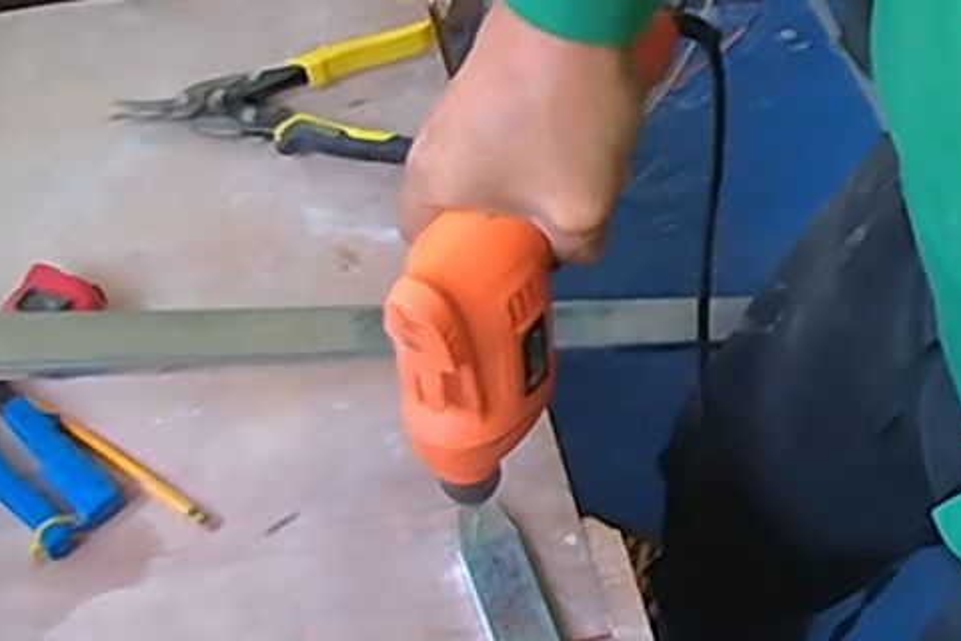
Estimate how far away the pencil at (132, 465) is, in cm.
68.9
